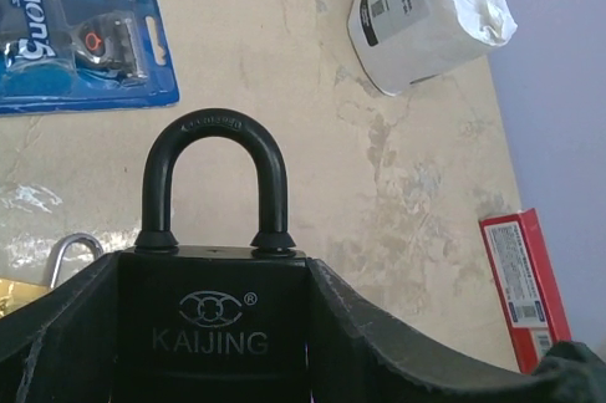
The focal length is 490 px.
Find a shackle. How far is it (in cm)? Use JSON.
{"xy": [200, 125], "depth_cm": 13.6}
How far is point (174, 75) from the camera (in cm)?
34.6
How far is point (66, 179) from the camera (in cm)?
28.5
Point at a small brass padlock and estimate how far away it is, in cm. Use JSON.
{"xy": [6, 294], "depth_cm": 24.4}
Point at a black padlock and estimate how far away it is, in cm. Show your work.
Position in the image: (212, 325)
Opposite edges: (120, 273), (307, 273)
Span in the image = 307 − 120 = 187 px
Physical span ≈ 5.0 cm
Depth = focal length × physical span ÷ span in the image = 490 × 5.0 ÷ 187 = 13.1 cm
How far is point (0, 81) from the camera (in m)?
0.260
